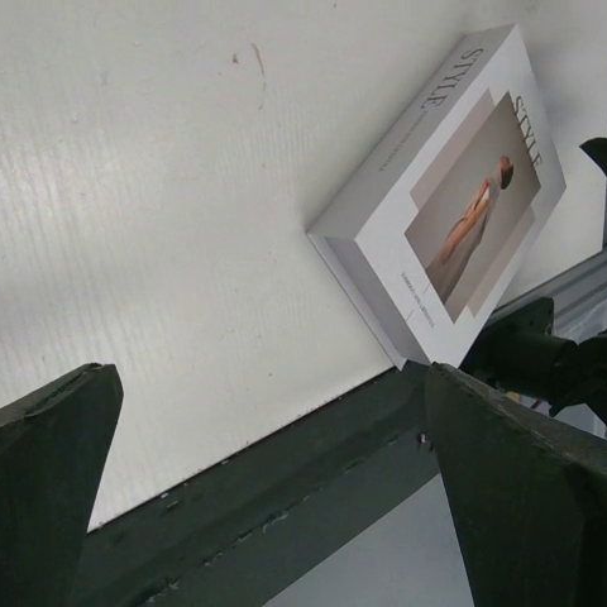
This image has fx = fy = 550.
(1) Distance between end-effector fingertips and the photo book near (x=429, y=226)? Spell it out.
Solution: two hundred fifty-six millimetres
